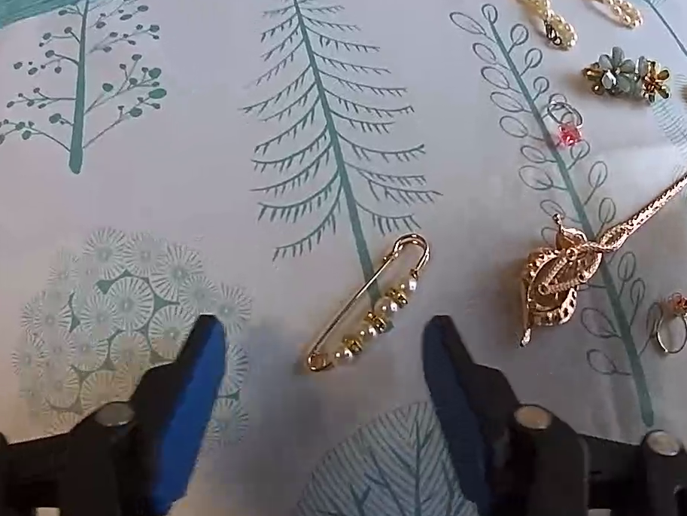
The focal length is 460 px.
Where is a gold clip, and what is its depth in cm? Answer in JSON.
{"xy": [377, 320], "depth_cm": 13.8}
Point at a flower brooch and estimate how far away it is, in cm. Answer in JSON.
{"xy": [615, 72], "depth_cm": 16.7}
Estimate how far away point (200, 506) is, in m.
0.117
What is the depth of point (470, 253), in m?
0.148
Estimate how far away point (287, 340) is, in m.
0.138
